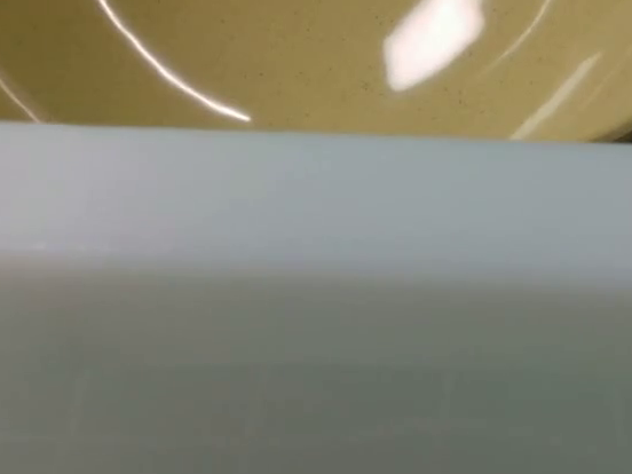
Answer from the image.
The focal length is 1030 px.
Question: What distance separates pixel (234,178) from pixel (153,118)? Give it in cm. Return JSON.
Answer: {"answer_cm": 21.2}

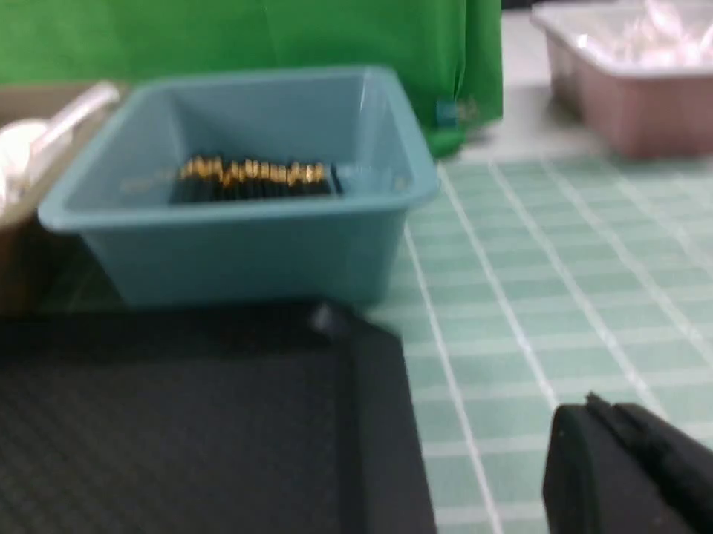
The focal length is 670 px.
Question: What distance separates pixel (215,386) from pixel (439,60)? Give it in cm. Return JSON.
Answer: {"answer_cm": 41.2}

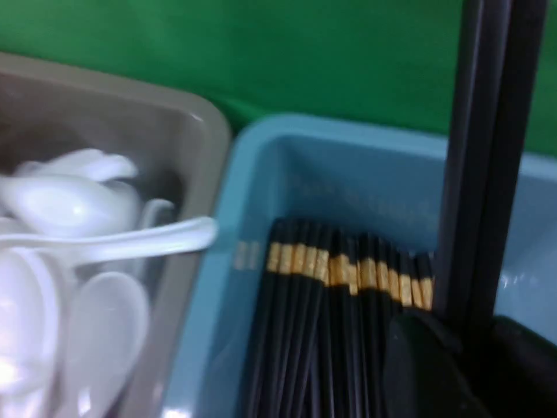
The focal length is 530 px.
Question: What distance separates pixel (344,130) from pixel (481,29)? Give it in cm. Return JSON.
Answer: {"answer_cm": 22.7}

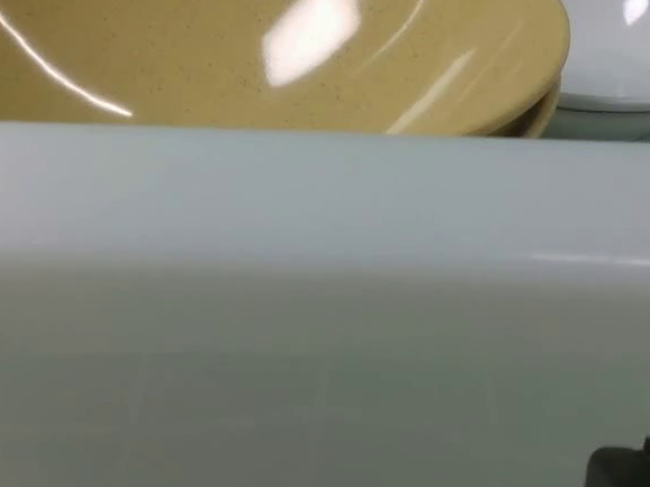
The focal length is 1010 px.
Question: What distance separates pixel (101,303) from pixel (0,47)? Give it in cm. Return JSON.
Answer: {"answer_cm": 22.9}

